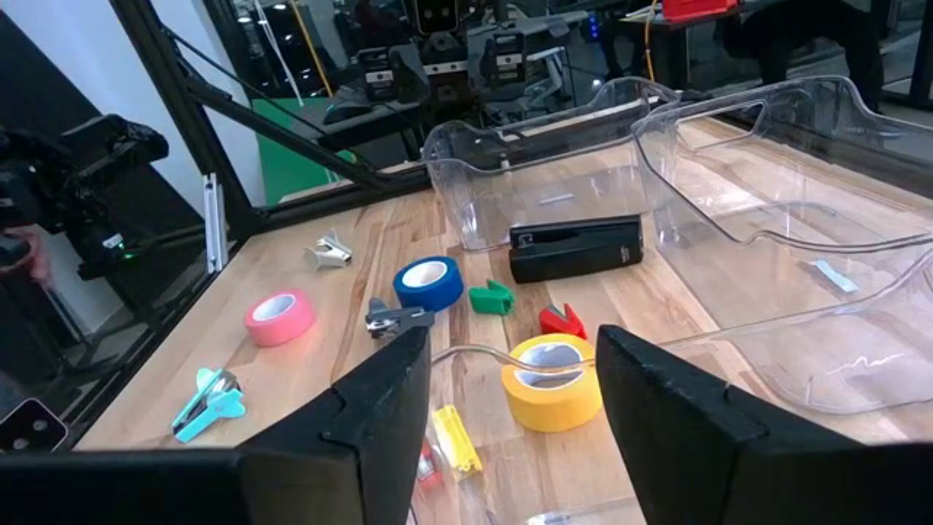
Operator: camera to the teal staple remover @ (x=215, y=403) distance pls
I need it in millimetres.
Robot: Close to 355 mm.
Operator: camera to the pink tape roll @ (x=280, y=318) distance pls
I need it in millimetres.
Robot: Close to 432 mm.
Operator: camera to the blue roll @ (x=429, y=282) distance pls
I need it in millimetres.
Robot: Close to 438 mm.
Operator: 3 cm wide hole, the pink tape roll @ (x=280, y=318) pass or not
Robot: no
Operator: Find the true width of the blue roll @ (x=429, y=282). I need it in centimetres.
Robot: Something like 6 cm.
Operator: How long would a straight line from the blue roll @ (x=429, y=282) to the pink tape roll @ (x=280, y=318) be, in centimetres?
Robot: The distance is about 14 cm.
